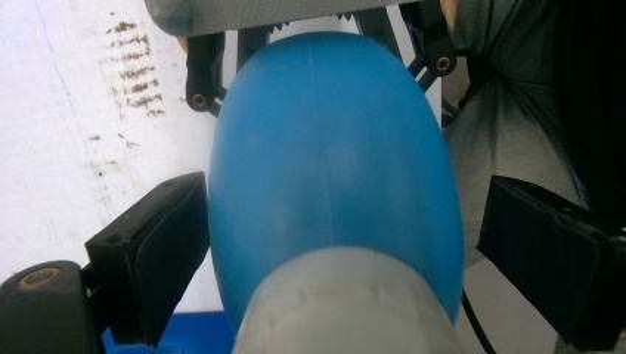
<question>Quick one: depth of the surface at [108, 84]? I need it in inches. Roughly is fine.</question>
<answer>10</answer>
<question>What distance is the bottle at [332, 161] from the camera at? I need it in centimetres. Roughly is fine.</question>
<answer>7</answer>
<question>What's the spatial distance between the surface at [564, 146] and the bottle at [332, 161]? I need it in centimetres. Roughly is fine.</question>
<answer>40</answer>
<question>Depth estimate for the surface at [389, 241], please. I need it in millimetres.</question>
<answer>67</answer>
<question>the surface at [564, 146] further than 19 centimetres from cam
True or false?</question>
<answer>true</answer>
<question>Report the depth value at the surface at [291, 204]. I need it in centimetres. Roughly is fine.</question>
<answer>7</answer>
